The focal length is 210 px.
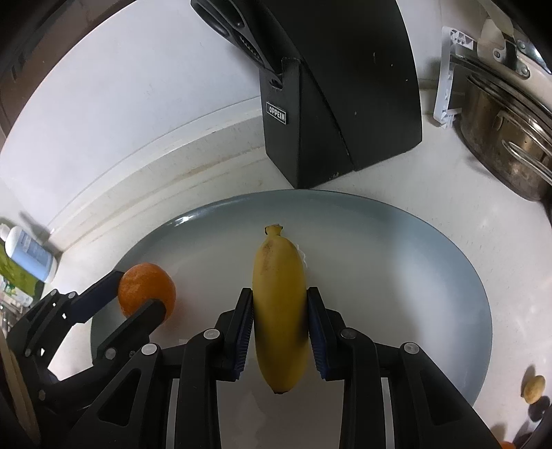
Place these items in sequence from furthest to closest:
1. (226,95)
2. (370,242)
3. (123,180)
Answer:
1. (123,180)
2. (226,95)
3. (370,242)

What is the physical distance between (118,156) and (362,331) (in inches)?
12.62

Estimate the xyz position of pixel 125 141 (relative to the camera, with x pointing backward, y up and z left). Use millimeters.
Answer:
(-194, 120, 191)

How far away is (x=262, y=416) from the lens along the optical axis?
0.316ft

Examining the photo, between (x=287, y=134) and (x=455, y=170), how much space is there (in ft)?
0.66

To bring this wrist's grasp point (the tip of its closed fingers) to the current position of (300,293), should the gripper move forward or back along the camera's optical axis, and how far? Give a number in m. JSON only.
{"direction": "back", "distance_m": 0.021}

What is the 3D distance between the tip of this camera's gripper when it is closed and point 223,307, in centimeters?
4.5

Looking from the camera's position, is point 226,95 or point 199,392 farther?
point 226,95

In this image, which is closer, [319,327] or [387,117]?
[319,327]

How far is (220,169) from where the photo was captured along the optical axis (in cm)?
24.3

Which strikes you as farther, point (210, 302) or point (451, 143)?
point (451, 143)

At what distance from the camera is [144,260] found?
167 mm

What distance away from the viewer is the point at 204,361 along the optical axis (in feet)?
0.20

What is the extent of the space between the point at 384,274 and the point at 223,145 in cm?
22.0

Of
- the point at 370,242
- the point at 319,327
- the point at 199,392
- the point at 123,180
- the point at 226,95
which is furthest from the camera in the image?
the point at 123,180

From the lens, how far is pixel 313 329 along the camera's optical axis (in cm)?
9.0

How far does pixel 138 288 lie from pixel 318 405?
135 mm

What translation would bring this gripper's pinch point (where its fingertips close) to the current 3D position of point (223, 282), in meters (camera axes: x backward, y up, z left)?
(-0.026, 0.003, 0.043)

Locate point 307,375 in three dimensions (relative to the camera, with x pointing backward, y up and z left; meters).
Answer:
(-0.108, -0.082, -0.017)

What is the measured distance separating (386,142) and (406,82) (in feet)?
0.22

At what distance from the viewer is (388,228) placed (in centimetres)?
13.5

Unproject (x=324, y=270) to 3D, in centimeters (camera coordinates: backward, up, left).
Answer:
(-14.4, -2.2, -3.2)

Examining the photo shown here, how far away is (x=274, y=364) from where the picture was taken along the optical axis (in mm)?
89

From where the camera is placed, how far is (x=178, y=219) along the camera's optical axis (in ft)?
0.56

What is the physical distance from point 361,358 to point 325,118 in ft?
0.49

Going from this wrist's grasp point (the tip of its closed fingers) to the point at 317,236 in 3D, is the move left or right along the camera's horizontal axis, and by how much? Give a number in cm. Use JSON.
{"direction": "right", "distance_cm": 2.7}

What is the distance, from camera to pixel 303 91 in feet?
0.38
